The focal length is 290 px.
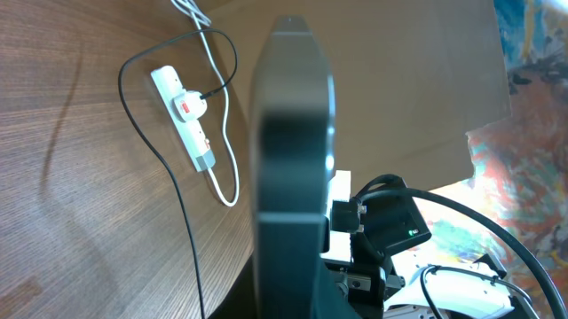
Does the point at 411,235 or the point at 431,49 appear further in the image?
the point at 431,49

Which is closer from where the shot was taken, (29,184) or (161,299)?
(29,184)

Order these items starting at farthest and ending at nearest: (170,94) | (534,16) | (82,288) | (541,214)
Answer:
1. (541,214)
2. (534,16)
3. (170,94)
4. (82,288)

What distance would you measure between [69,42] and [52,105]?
101 mm

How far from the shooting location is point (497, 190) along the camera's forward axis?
2.213 metres

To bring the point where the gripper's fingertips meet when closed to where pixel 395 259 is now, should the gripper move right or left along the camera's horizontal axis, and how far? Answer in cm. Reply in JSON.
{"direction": "right", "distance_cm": 12.7}

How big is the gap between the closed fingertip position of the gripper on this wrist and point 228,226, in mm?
536

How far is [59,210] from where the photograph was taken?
0.281 metres

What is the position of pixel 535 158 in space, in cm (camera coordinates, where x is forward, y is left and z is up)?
(214.0, -188.4, 1.5)

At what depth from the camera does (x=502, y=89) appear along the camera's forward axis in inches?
32.50

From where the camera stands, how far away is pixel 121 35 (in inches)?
18.09

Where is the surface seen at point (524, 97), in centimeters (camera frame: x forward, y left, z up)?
(206.8, -174.3, 45.3)

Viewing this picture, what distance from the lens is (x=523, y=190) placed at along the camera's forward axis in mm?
2197

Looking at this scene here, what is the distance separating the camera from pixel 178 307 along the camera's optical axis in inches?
15.57

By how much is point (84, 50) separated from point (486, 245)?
2.805 m

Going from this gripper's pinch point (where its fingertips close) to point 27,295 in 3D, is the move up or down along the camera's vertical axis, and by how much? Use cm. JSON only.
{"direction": "down", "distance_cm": 7.8}

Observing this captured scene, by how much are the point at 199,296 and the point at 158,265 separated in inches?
3.93

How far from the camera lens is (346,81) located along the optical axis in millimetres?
868

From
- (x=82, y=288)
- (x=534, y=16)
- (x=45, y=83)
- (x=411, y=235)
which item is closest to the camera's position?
(x=411, y=235)

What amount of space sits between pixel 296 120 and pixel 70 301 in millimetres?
327

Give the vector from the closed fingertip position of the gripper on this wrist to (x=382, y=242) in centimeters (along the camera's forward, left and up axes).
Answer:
(16.4, -8.8, -4.1)

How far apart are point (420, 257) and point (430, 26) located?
0.716m

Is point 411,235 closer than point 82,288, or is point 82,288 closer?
point 411,235

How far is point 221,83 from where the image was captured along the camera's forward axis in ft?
2.735

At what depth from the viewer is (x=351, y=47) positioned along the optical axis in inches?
33.09

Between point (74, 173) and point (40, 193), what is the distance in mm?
43

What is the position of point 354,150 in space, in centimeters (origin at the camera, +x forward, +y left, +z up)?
(92.9, -22.4, 3.2)
